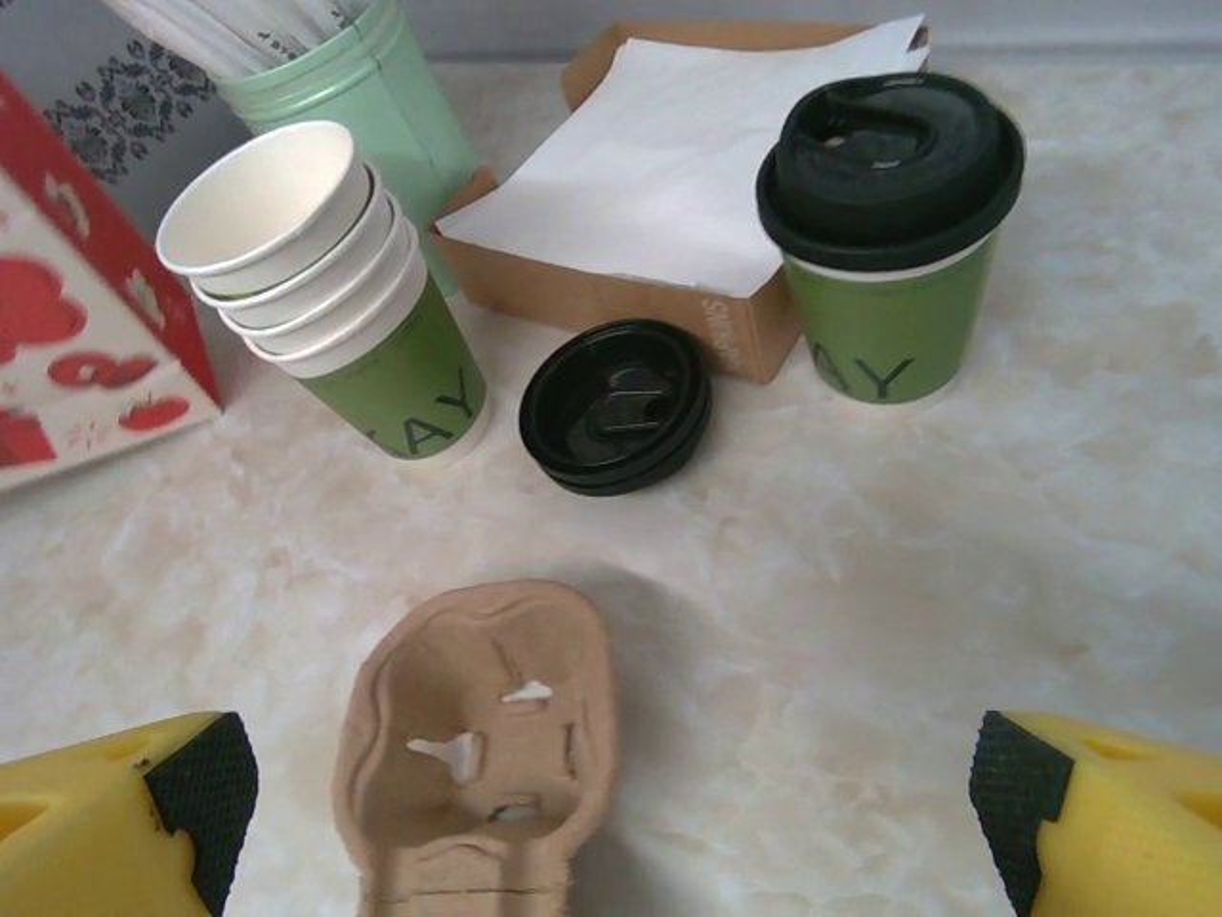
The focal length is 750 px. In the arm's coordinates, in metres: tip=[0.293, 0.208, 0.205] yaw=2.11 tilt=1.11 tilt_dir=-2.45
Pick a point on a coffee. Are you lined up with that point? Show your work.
Coffee: at (888, 239)
Going straight down, the gripper lands at: (795, 914)
Offset right in the picture ≈ 0.069 m
Offset up in the picture ≈ 0.173 m
Picture right, in the arm's axes = (cos(yaw), sin(yaw)) = (cos(2.11), sin(2.11)) = (-0.513, 0.858)
Picture up, in the arm's axes = (-sin(yaw), cos(yaw)) = (-0.858, -0.513)
Move = offset right * picture right + offset up * picture up = 0.069 * (-0.513, 0.858) + 0.173 * (-0.858, -0.513) = (-0.184, -0.030) m
Target = tip + move = (0.293, 0.208) + (-0.184, -0.030) = (0.109, 0.178) m
Distance to move = sqrt((-0.184)^2 + (-0.030)^2) = 0.186 m
Lined up (within 0.02 m)? 0.186 >= 0.02, so no
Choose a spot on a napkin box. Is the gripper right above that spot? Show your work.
Napkin box: at (669, 172)
Going straight down, the gripper lands at: (795, 914)
Offset right in the picture ≈ -0.009 m
Offset up in the picture ≈ 0.341 m
Picture right, in the arm's axes = (cos(yaw), sin(yaw)) = (cos(2.11), sin(2.11)) = (-0.513, 0.858)
Picture up, in the arm's axes = (-sin(yaw), cos(yaw)) = (-0.858, -0.513)
Move = offset right * picture right + offset up * picture up = -0.009 * (-0.513, 0.858) + 0.341 * (-0.858, -0.513) = (-0.288, -0.183) m
Target = tip + move = (0.293, 0.208) + (-0.288, -0.183) = (0.005, 0.025) m
Distance to move = sqrt((-0.288)^2 + (-0.183)^2) = 0.341 m
Lined up (within 0.02 m)? 0.341 >= 0.02, so no
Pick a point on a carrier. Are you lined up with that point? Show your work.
Carrier: at (478, 736)
Going straight down, the gripper lands at: (795, 914)
Offset right in the picture ≈ -0.117 m
Offset up in the picture ≈ 0.067 m
Picture right, in the arm's axes = (cos(yaw), sin(yaw)) = (cos(2.11), sin(2.11)) = (-0.513, 0.858)
Picture up, in the arm's axes = (-sin(yaw), cos(yaw)) = (-0.858, -0.513)
Move = offset right * picture right + offset up * picture up = -0.117 * (-0.513, 0.858) + 0.067 * (-0.858, -0.513) = (0.003, -0.135) m
Target = tip + move = (0.293, 0.208) + (0.003, -0.135) = (0.296, 0.073) m
Distance to move = sqrt(0.003^2 + (-0.135)^2) = 0.135 m
Lined up (within 0.02 m)? 0.135 >= 0.02, so no
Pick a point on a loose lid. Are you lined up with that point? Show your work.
Loose lid: at (615, 405)
Going straight down, the gripper lands at: (795, 914)
Offset right in the picture ≈ -0.051 m
Offset up in the picture ≈ 0.211 m
Picture right, in the arm's axes = (cos(yaw), sin(yaw)) = (cos(2.11), sin(2.11)) = (-0.513, 0.858)
Picture up, in the arm's axes = (-sin(yaw), cos(yaw)) = (-0.858, -0.513)
Move = offset right * picture right + offset up * picture up = -0.051 * (-0.513, 0.858) + 0.211 * (-0.858, -0.513) = (-0.155, -0.152) m
Target = tip + move = (0.293, 0.208) + (-0.155, -0.152) = (0.138, 0.056) m
Distance to move = sqrt((-0.155)^2 + (-0.152)^2) = 0.217 m
Lined up (within 0.02 m)? 0.217 >= 0.02, so no
